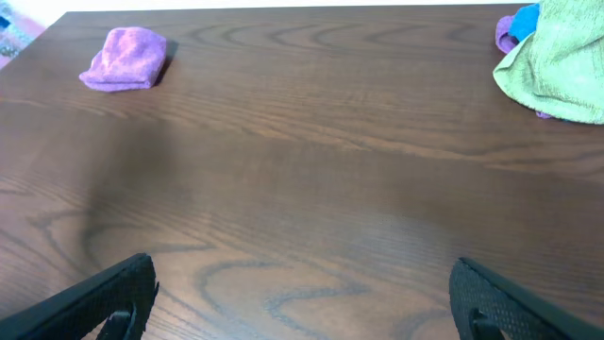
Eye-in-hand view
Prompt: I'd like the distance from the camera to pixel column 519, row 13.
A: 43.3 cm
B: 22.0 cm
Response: A

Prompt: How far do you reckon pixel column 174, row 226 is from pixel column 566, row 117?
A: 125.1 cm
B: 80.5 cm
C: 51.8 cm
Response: C

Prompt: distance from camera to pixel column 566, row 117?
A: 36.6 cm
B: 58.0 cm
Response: A

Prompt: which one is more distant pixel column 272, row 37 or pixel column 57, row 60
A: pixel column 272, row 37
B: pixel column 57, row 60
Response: B

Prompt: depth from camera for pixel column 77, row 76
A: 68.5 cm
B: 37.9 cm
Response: A

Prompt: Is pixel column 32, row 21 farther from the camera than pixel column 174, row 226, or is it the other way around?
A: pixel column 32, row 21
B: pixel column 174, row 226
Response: A

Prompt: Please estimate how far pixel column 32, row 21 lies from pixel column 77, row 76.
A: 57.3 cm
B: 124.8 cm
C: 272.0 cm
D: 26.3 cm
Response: A

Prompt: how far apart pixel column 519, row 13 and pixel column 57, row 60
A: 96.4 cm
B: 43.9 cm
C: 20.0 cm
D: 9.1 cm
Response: A

